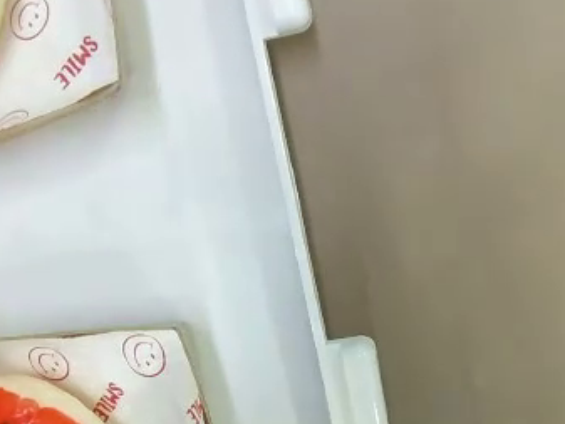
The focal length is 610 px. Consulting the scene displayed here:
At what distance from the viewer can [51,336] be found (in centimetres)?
21.9

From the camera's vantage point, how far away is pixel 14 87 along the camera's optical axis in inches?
7.88

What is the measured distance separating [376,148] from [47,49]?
0.120m

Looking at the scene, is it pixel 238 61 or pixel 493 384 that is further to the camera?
pixel 493 384

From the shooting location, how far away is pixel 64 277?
21.6cm

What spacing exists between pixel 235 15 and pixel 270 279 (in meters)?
0.089

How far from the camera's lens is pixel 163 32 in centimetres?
19.7

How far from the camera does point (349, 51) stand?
20.2 cm

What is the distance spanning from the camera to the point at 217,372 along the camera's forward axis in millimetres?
214

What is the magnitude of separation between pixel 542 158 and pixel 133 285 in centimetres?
15.2

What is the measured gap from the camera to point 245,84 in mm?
195

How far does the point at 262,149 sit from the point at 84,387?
0.116 metres

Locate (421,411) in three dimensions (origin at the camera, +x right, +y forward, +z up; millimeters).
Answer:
(53, 220, -76)

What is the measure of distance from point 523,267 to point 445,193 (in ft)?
0.131

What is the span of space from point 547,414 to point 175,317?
0.149 meters

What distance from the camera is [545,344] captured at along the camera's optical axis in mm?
210

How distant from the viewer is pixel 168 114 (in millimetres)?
201

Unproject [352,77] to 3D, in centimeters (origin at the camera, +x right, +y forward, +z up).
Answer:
(2.4, 20.3, 4.6)

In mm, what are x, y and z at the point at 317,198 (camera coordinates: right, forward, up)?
(12, 211, 5)

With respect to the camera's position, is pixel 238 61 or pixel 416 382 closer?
pixel 238 61
